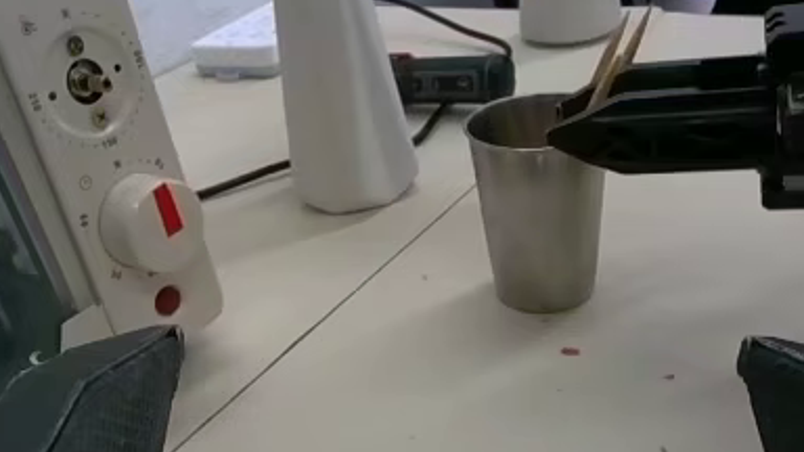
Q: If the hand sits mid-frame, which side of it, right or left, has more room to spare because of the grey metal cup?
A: Left
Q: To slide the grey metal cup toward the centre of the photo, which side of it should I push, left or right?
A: Right
